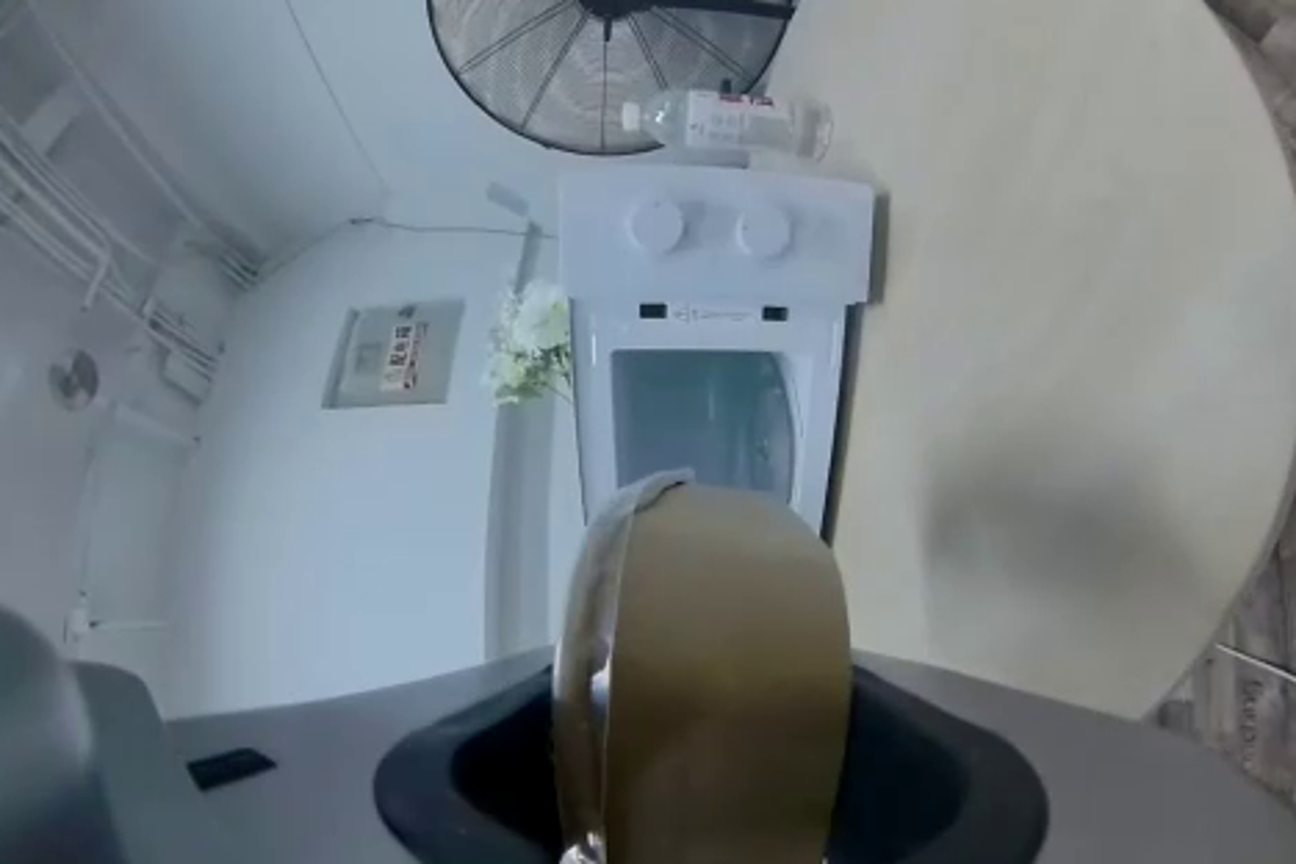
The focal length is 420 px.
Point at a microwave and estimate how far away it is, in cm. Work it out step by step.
Location: (713, 328)
Endpoints: (574, 340), (845, 350)
Apparent span = sqrt((845 - 574)**2 + (350 - 340)**2) = 271 px
True span ~ 23.6 cm
Distance = focal length * true span / apparent span = 420 * 23.6 / 271 = 36.6 cm
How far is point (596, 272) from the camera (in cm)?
28.6
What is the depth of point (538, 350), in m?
0.36
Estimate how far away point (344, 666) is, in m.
1.01
